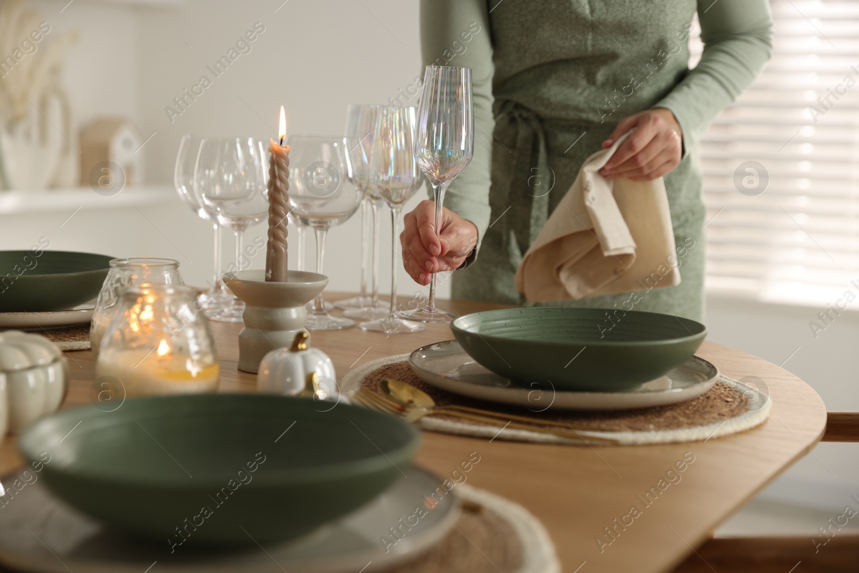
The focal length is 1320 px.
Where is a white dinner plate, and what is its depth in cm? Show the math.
Pixel: (545, 397)
Edge pixels: (412, 369), (708, 389)
Apparent size = √((708 − 412)² + (389 − 369)²) = 297 px
Physical size ≈ 24.0 cm
Depth = focal length × physical size ÷ apparent size = 1320 × 24.0 ÷ 297 = 106.7 cm
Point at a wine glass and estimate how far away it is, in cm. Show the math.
Pixel: (442, 150)
Edge pixels: (426, 321), (450, 67)
Apparent size = √((450 − 426)² + (321 − 67)²) = 255 px
Physical size ≈ 25.7 cm
Depth = focal length × physical size ÷ apparent size = 1320 × 25.7 ÷ 255 = 133.0 cm
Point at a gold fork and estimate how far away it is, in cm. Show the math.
Pixel: (495, 422)
Edge pixels: (353, 396), (613, 442)
Apparent size = √((613 − 353)² + (442 − 396)²) = 264 px
Physical size ≈ 20.8 cm
Depth = focal length × physical size ÷ apparent size = 1320 × 20.8 ÷ 264 = 104.0 cm
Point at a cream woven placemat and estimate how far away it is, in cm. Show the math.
Pixel: (615, 426)
Edge pixels: (340, 388), (759, 422)
Apparent size = √((759 − 340)² + (422 − 388)²) = 420 px
Physical size ≈ 33.4 cm
Depth = focal length × physical size ÷ apparent size = 1320 × 33.4 ÷ 420 = 105.0 cm
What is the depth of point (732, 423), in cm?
103.2
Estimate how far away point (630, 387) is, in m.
1.058
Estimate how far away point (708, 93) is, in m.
1.680
